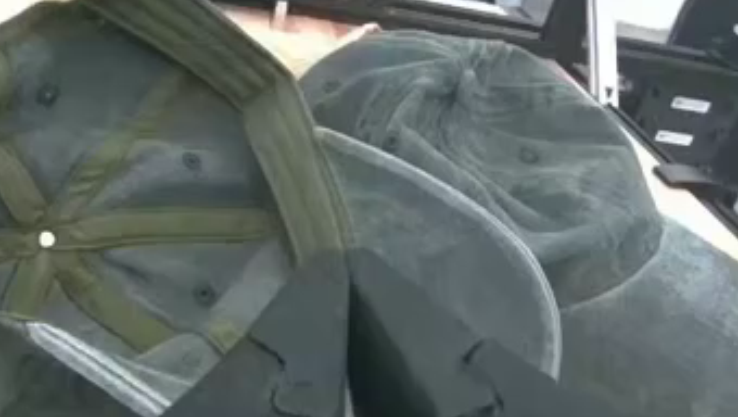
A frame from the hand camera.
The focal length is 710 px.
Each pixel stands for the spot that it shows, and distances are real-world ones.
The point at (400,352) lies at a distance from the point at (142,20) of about 0.27m.
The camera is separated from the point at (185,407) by 0.06m.
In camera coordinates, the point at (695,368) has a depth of 0.32m.
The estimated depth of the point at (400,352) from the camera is 0.08m.
